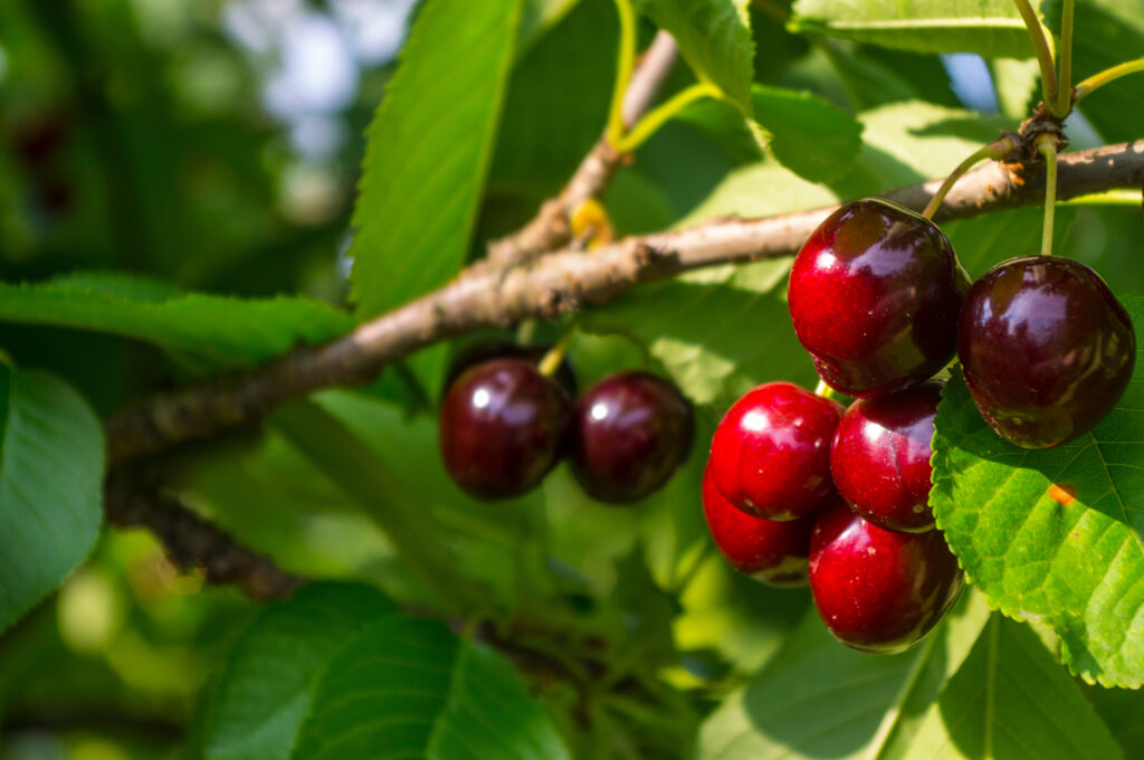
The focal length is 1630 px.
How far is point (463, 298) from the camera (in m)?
0.257
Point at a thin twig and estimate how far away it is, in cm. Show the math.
Position in the image: (589, 168)
Endpoints: (503, 266), (674, 41)
Span in pixels = sqrt((674 - 503)^2 + (266 - 41)^2) = 283 px
Actual span ≈ 4.9 cm
Depth = focal length * actual span / span in pixels = 1630 * 4.9 / 283 = 28.2 cm
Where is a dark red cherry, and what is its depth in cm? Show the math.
Position in the image: (876, 298)
Endpoints: (876, 200), (876, 392)
Span in pixels = 392 - 200 = 192 px
Actual span ≈ 2.2 cm
Depth = focal length * actual span / span in pixels = 1630 * 2.2 / 192 = 18.7 cm
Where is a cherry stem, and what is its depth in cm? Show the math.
Position in the image: (1049, 189)
Endpoints: (1048, 255), (1049, 135)
Span in pixels = sqrt((1049 - 1048)^2 + (255 - 135)^2) = 120 px
Actual span ≈ 1.4 cm
Depth = focal length * actual span / span in pixels = 1630 * 1.4 / 120 = 19.0 cm
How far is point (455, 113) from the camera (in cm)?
27.6
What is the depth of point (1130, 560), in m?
0.185
